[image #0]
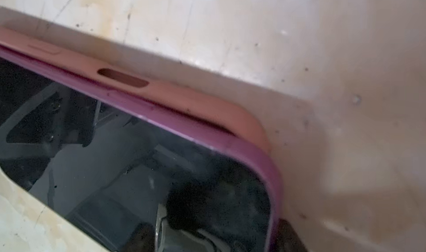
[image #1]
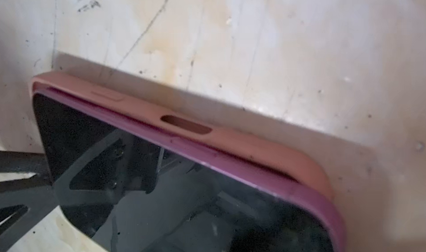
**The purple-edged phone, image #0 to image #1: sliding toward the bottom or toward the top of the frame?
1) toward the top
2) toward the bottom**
2

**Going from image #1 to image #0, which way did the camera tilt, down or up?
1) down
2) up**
1

